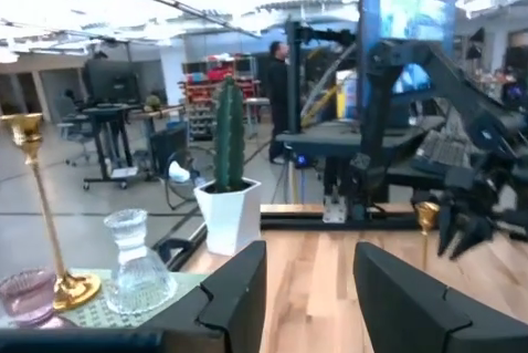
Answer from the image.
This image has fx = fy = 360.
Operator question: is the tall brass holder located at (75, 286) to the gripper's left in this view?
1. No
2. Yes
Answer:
2
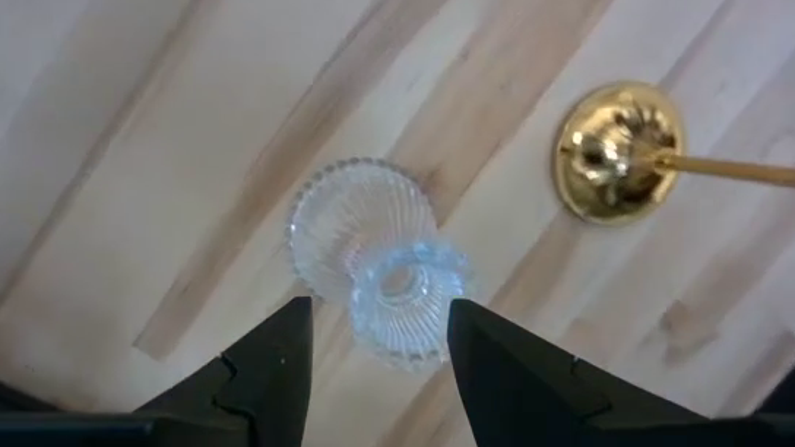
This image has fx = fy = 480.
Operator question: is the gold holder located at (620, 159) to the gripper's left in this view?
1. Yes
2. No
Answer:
2
